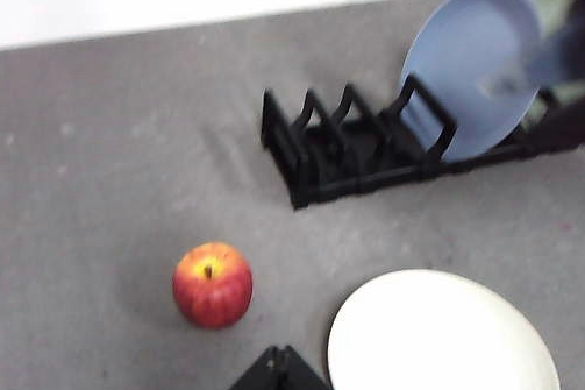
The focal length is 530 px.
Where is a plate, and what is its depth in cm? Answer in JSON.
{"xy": [444, 367], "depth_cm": 48.2}
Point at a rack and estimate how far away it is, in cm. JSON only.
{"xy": [352, 164], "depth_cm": 60.5}
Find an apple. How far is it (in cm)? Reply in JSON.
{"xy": [211, 284], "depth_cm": 45.0}
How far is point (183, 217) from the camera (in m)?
0.58
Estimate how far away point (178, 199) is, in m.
0.59
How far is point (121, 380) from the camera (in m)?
0.46
